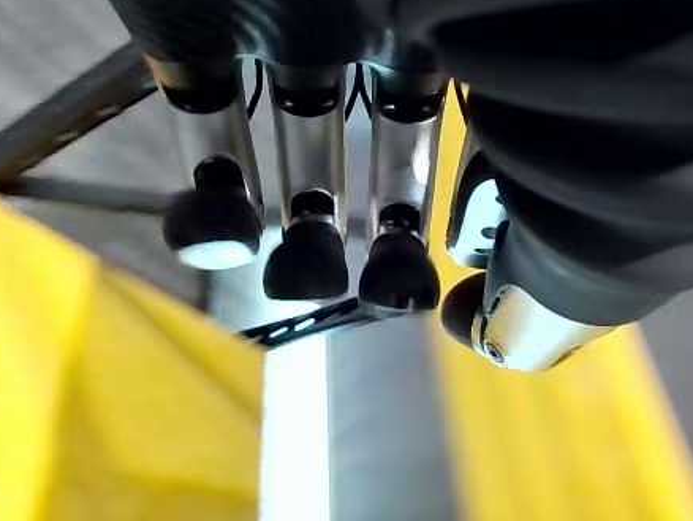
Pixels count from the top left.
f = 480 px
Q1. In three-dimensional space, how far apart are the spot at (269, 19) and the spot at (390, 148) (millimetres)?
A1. 49

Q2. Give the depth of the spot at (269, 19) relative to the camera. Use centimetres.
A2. 7.6

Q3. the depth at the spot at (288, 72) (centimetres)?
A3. 9.0

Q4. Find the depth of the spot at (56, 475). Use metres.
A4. 0.476

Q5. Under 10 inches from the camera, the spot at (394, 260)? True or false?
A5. True

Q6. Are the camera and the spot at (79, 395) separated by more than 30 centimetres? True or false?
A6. True

